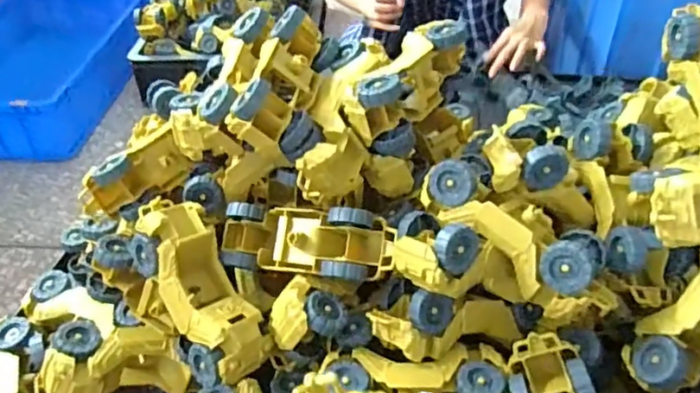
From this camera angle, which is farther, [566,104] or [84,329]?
[566,104]

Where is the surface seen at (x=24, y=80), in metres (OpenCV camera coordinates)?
(-0.869, -0.309, 1.531)

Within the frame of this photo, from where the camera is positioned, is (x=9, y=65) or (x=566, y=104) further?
(x=9, y=65)

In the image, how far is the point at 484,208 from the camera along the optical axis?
1.545 ft

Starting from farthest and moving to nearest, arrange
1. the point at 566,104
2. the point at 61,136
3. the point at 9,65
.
1. the point at 9,65
2. the point at 61,136
3. the point at 566,104

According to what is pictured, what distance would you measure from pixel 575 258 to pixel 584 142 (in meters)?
0.15

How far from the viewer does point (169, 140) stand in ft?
1.99

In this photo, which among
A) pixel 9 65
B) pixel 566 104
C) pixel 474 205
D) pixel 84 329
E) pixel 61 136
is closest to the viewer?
pixel 474 205

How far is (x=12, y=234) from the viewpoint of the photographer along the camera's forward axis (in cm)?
99.7

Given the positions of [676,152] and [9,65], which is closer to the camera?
[676,152]

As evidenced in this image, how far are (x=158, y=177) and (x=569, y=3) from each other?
90.5cm

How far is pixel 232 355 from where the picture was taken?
0.48 metres

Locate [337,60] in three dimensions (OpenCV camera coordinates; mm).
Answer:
(-12, -133, 564)

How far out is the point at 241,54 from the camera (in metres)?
0.57

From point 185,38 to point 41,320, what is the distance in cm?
83.7

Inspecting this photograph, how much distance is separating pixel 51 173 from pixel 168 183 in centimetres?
62.4

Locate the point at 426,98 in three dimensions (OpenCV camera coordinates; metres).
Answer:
(0.072, -0.092, 0.544)

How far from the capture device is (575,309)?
0.45 metres

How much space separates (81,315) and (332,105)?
14.23 inches

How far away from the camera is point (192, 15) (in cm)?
130.6

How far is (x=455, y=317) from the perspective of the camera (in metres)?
0.51

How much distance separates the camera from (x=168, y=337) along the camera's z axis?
0.56 meters

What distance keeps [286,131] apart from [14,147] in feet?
3.05
